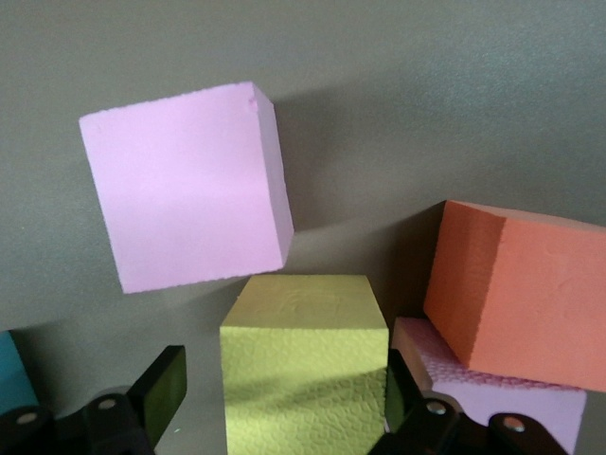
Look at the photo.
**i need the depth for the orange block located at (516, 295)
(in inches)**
5.2 in

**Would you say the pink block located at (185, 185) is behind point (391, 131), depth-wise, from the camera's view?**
no

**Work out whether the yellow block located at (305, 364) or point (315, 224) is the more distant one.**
point (315, 224)

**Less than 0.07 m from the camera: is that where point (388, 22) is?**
no

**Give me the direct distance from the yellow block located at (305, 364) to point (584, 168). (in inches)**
6.6 in

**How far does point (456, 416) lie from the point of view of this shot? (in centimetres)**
10.4 cm

